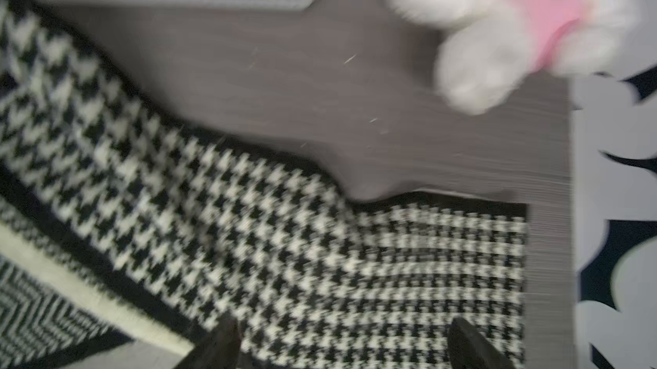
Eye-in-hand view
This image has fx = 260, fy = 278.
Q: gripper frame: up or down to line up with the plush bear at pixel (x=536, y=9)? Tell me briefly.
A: It's up.
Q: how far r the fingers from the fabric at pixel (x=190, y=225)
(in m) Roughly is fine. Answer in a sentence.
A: The gap between the jaw tips and the fabric at pixel (x=190, y=225) is about 0.21 m.
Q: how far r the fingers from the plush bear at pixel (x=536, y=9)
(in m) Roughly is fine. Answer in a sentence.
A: The gap between the jaw tips and the plush bear at pixel (x=536, y=9) is about 0.30 m.
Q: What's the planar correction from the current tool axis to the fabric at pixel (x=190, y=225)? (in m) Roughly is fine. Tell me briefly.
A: The gripper should go 0.15 m left and 0.05 m down.
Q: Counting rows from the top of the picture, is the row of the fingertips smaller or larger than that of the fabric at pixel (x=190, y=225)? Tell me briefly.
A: The row number is larger for the fingertips.
